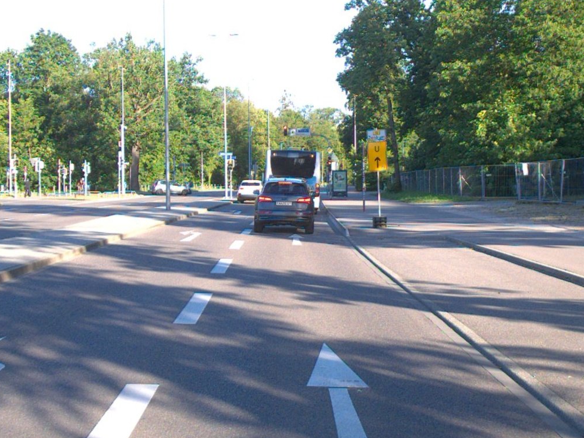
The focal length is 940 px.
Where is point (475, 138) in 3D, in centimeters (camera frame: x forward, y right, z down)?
(5866, 1147, -478)

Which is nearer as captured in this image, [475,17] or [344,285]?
[344,285]

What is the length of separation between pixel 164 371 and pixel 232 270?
938cm

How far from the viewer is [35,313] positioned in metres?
11.1

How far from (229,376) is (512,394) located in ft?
7.42

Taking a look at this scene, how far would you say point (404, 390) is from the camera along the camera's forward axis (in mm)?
7295

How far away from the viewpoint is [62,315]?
10.9 metres

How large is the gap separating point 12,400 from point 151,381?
1.18 meters

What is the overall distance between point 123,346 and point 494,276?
807 centimetres

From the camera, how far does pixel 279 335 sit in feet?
32.2

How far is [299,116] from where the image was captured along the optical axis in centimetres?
7870

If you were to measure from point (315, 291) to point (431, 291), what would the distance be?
5.62 feet

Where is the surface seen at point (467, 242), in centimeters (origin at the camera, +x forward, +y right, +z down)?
(2257, 420, 52)

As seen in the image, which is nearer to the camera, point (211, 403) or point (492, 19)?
point (211, 403)

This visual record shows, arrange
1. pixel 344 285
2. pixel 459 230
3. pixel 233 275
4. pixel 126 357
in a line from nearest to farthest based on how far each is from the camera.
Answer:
pixel 126 357
pixel 344 285
pixel 233 275
pixel 459 230

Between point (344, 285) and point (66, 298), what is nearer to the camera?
point (66, 298)

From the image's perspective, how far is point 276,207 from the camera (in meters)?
28.4

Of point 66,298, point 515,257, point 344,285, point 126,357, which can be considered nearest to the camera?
point 126,357

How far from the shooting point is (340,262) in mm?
19392

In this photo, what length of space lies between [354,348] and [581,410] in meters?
2.96

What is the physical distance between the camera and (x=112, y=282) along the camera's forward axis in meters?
14.6

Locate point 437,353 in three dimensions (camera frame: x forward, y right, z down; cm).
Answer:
(888, 137, 121)

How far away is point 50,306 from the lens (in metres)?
11.8
